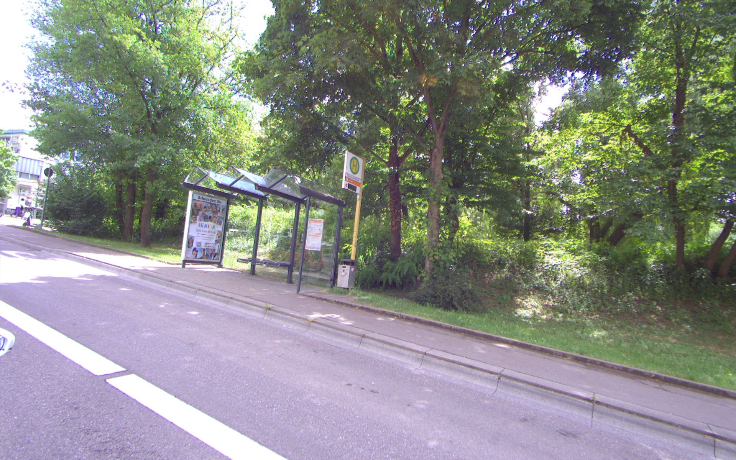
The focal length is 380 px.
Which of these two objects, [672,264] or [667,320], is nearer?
[667,320]

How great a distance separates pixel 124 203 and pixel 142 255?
9.96 m

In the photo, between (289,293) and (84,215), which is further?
(84,215)

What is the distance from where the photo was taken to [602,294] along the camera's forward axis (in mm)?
10808

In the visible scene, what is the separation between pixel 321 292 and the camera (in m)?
9.32

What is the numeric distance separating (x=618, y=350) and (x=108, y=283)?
395 inches

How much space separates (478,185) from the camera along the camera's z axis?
13.5 meters

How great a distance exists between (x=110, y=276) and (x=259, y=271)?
5.53 metres

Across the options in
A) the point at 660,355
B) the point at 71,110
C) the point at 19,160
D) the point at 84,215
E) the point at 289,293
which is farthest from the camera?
the point at 19,160

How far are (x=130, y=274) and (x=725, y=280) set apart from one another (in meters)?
15.7

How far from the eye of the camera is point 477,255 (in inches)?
558

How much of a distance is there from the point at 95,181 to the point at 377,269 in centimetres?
1512

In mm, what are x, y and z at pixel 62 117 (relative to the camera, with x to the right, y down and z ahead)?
(-10324, -3970, 12717)

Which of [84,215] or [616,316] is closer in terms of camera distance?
[616,316]

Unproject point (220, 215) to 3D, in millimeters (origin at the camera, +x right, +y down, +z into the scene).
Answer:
(-4762, -763, 12126)

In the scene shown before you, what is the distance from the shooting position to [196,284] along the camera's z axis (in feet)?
27.1

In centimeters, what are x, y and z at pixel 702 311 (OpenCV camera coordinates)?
(853, 176, 971)

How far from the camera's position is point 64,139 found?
12.6 metres

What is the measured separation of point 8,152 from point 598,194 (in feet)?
196

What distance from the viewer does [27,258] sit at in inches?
387

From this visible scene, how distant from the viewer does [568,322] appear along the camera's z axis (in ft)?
31.4

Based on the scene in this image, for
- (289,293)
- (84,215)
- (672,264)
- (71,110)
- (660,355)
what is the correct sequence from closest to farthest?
(660,355)
(289,293)
(672,264)
(71,110)
(84,215)

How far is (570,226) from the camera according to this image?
25.0 meters
